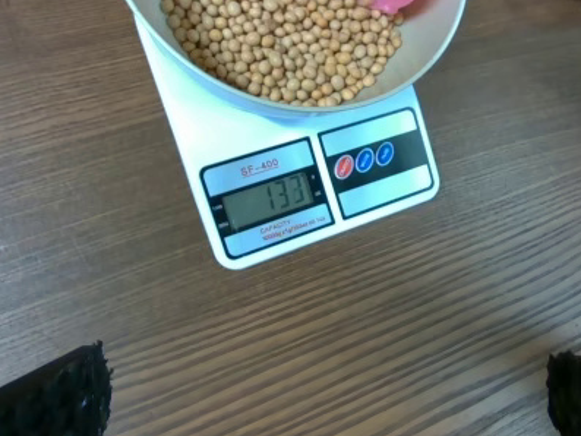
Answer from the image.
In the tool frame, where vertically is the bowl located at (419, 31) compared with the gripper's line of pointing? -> up: 4.5 centimetres
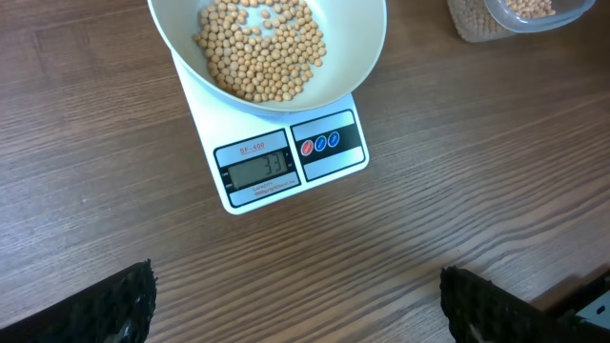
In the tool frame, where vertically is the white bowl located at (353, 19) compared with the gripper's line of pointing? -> up: 7.4 centimetres
